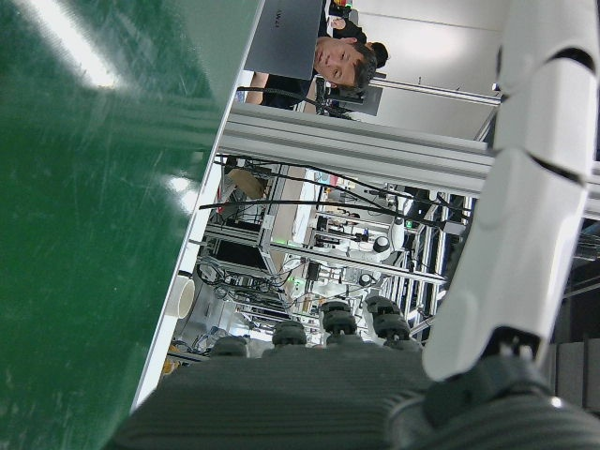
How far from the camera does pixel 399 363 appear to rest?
105mm

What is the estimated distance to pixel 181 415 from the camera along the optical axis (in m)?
0.09

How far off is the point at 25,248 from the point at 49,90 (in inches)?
2.38

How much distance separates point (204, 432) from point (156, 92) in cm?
21.0

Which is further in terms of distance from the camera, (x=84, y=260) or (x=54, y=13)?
(x=84, y=260)

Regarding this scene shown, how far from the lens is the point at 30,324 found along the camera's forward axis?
0.18 metres

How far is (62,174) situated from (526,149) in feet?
0.56

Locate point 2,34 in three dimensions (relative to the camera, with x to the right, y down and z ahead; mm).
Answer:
(-93, -61, 135)

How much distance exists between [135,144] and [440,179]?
38.1 cm

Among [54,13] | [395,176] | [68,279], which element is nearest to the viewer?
[54,13]

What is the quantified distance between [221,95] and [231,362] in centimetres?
30.3

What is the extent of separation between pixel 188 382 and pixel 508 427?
6.4 centimetres

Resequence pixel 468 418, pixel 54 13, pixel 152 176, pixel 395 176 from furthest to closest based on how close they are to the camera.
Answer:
pixel 395 176 → pixel 152 176 → pixel 54 13 → pixel 468 418

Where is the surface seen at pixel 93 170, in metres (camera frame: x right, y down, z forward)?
(-0.096, -0.027, 0.201)

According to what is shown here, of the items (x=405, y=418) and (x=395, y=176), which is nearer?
(x=405, y=418)

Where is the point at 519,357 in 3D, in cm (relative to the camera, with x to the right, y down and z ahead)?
(4.1, 2.4, 8.1)

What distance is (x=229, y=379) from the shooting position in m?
0.10

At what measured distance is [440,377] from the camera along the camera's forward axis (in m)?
0.09

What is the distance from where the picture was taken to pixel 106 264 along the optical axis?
0.756 ft

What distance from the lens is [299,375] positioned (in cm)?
9.8

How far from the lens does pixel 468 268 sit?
9.1cm

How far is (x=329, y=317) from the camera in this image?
0.26 m

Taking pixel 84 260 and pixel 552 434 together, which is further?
pixel 84 260
